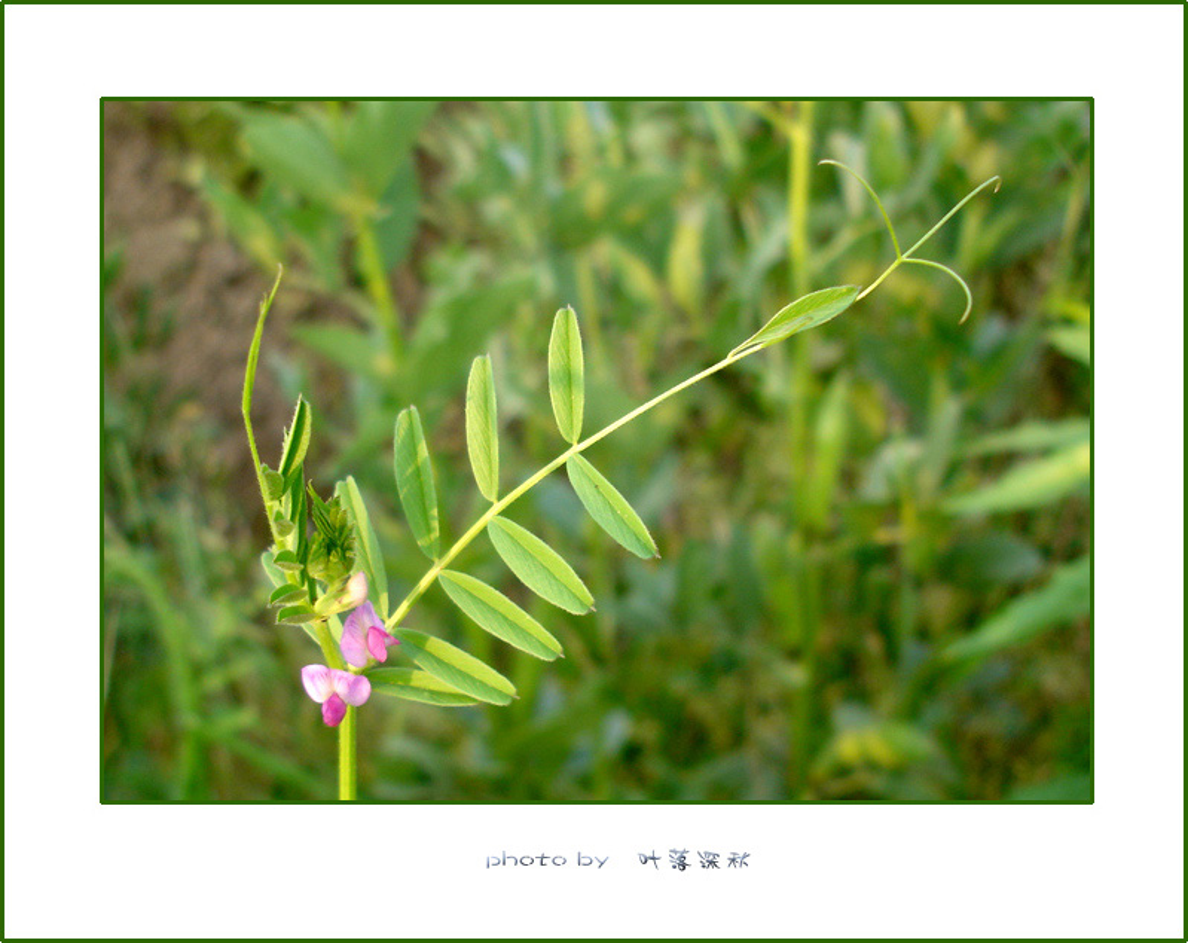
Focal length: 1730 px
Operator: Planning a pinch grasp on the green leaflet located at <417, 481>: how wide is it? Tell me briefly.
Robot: Looks like 0.005 m.
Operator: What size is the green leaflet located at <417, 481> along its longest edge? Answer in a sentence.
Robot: It comes to about 0.020 m.
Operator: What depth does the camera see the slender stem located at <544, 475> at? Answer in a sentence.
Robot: It's 0.191 m away.
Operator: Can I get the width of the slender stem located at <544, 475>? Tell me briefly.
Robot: About 0.001 m, judging by the image.
